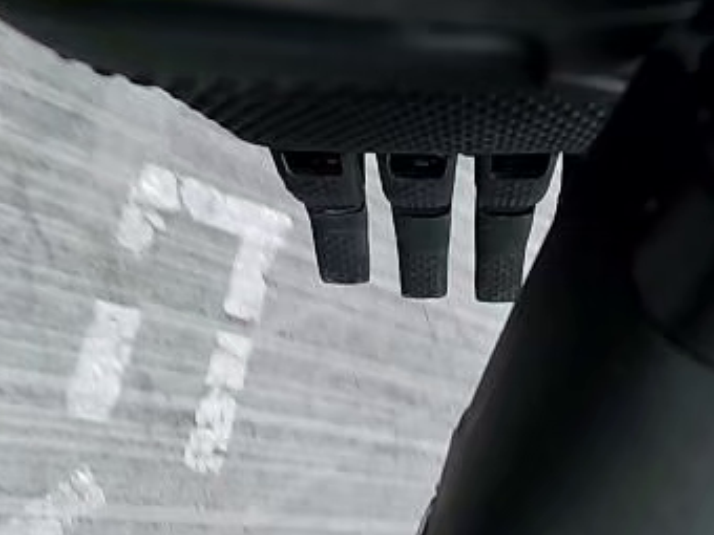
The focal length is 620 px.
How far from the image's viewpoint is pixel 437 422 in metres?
0.855

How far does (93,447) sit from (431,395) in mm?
423

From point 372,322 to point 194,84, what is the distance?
741mm

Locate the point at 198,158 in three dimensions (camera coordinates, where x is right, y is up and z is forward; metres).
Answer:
(-0.159, 0.111, 0.697)

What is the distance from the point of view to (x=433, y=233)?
15.6 centimetres

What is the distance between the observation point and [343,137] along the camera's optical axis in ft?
0.297

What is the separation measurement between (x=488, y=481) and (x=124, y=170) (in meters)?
0.649

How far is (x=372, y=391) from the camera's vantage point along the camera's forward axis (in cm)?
79.6

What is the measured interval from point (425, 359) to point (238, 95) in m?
0.794

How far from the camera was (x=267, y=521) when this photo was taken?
694 mm

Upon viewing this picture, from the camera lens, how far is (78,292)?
2.030ft

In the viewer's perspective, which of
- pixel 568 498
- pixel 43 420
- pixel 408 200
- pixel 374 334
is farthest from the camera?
pixel 374 334

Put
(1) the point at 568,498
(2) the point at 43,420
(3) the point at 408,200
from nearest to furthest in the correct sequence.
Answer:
(1) the point at 568,498, (3) the point at 408,200, (2) the point at 43,420

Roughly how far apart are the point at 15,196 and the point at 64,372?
0.158m

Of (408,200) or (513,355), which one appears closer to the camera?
(513,355)

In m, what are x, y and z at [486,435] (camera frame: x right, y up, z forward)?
(0.013, -0.016, 0.058)

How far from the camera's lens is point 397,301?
2.730 feet

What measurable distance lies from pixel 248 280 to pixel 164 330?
0.105 m

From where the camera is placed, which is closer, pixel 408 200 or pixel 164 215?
pixel 408 200

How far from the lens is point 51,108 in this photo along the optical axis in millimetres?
624

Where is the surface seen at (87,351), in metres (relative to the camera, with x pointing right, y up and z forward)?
(-0.244, -0.080, 0.617)

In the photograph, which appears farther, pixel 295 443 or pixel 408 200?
pixel 295 443

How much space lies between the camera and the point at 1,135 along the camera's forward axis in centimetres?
59.8
